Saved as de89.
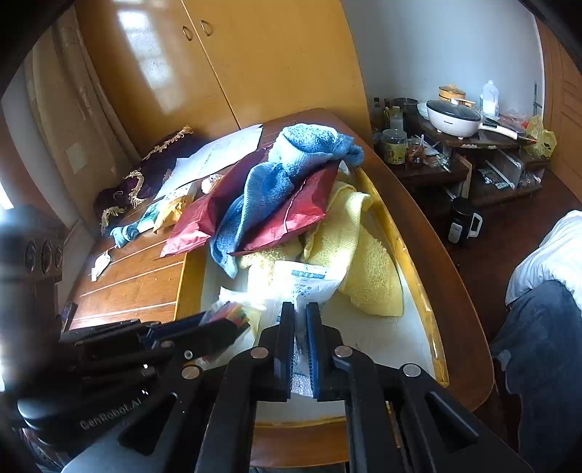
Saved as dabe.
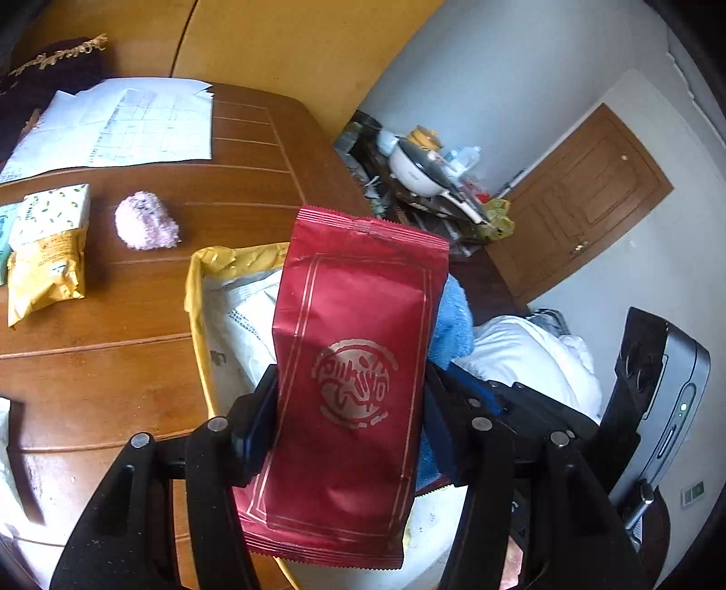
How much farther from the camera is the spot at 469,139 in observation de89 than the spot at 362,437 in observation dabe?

0.633 m

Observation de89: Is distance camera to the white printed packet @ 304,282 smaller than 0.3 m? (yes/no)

Yes

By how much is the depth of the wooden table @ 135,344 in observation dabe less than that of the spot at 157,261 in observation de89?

0.156 m

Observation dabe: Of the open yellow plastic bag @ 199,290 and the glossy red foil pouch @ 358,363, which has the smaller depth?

The glossy red foil pouch

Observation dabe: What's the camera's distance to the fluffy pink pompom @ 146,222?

Roughly 0.159 m

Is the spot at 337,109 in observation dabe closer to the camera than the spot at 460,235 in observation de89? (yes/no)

Yes

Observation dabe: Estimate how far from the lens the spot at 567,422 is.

Roughly 0.115 m

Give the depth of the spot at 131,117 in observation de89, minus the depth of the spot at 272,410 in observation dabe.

0.442 m

